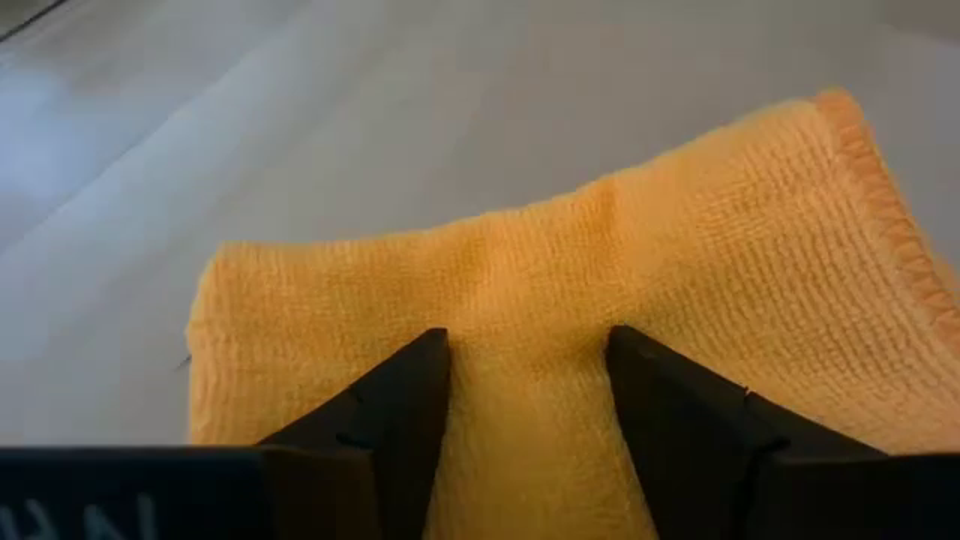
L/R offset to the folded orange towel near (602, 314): right: 1.5 centimetres
